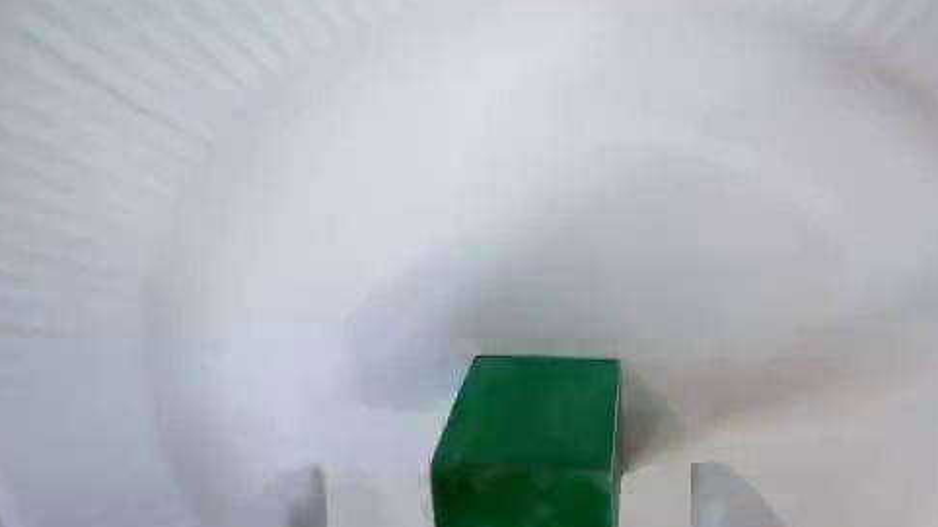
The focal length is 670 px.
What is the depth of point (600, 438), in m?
0.087
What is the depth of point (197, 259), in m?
0.103
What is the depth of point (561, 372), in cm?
10.1
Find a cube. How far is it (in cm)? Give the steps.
Location: (524, 467)
Endpoints: (430, 477), (617, 483)
Apparent size = √((617 - 430)² + (483 - 477)²) = 187 px
True size ≈ 2.3 cm
Distance from the camera = focal length × true size / apparent size = 670 × 2.3 / 187 = 8.2 cm
